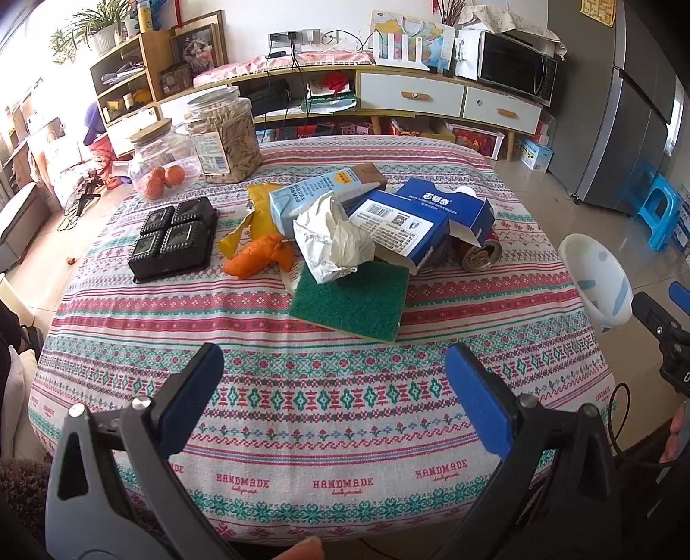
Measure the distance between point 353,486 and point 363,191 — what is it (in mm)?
259

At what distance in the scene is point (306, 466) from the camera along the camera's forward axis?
5.81 inches

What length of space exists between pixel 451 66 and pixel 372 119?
537 millimetres

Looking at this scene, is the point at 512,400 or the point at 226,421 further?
the point at 226,421

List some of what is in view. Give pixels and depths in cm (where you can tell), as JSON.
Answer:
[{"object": "yellow wrapper", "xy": [258, 207], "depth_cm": 29.5}, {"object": "black tray", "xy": [174, 239], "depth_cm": 26.1}, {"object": "red can", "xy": [481, 257], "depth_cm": 24.6}, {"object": "light-blue carton", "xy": [310, 196]}, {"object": "patterned tablecloth", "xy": [328, 413], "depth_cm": 17.7}, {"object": "green sponge", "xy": [352, 303], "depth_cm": 20.0}]

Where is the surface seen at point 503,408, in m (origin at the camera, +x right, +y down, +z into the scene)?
(0.054, 0.043, 0.063)

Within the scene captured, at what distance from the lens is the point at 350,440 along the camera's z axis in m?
0.163

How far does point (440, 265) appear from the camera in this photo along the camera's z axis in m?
0.269

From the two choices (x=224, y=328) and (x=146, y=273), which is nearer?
(x=224, y=328)

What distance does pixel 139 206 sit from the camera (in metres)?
0.382

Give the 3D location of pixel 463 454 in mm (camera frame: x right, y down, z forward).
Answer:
(96, 136, 144)

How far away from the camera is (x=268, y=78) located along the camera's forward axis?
93.1 centimetres

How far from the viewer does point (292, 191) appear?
0.828 feet

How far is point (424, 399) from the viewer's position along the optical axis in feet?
0.591

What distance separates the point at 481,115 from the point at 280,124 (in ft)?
3.095

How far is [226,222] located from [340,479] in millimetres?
314

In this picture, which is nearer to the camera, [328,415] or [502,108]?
[328,415]

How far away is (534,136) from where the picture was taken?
3.356 ft
